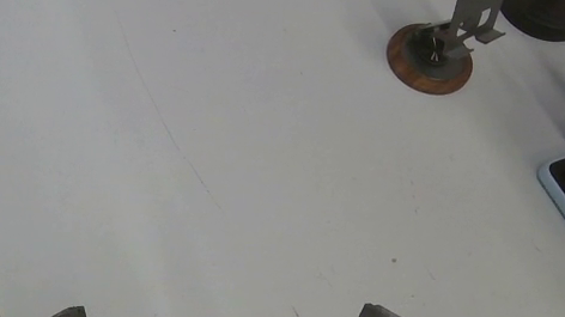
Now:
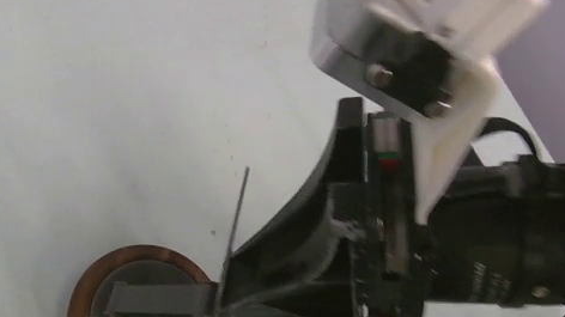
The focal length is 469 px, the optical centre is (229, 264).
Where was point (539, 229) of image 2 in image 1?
moved
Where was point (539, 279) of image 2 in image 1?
moved
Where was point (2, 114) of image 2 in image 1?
[239, 174]
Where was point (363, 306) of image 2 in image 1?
moved
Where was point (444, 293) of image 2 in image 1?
moved
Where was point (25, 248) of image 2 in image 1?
[250, 269]
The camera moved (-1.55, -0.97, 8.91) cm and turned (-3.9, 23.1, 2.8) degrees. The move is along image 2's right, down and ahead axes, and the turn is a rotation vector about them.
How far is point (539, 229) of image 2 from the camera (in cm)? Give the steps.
Match in image 1: it moved, so can't triangulate
Estimated depth ≈ 16.9 cm
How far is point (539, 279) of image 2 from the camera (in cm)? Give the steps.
Match in image 1: it moved, so can't triangulate
Estimated depth ≈ 17.3 cm
